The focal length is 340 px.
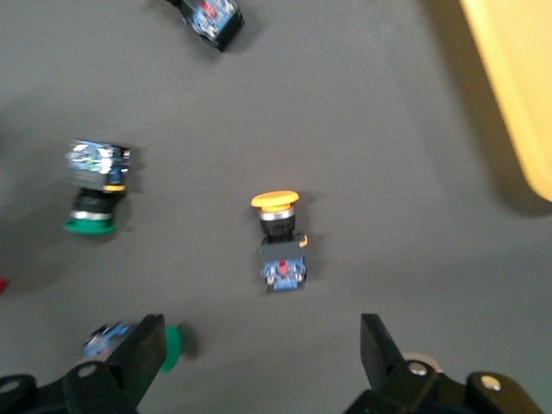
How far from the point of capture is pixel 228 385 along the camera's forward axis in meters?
0.322

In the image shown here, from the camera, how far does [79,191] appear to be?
0.280 m

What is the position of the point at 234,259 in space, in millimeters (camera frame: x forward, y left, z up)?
(305, 40, -47)

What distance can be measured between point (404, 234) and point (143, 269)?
0.240 metres

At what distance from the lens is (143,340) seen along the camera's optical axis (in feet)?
0.421

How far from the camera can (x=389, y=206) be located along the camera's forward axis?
288 mm

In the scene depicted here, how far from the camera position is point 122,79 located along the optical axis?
0.290 m

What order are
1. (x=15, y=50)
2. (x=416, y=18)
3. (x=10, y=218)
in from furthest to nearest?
(x=10, y=218) → (x=15, y=50) → (x=416, y=18)

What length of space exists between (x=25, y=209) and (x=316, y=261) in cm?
27.8

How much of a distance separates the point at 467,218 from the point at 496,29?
0.494ft

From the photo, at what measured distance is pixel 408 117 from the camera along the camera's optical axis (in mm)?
276

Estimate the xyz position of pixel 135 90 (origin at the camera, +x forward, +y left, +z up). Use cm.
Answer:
(29.1, 12.5, 10.3)

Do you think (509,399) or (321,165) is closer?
(509,399)

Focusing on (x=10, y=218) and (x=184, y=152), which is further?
(x=10, y=218)

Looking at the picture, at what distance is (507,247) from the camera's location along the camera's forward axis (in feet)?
0.932

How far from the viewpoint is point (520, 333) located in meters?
0.294

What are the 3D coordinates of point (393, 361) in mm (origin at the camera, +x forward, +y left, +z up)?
(112, -39, -52)

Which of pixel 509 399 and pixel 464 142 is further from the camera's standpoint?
pixel 464 142

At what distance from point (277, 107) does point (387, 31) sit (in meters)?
0.107

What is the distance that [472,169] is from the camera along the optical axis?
0.277 metres

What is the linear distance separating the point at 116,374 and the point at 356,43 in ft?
0.905

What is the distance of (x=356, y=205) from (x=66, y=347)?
31.5cm

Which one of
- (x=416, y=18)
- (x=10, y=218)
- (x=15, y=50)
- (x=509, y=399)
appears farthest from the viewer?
(x=10, y=218)
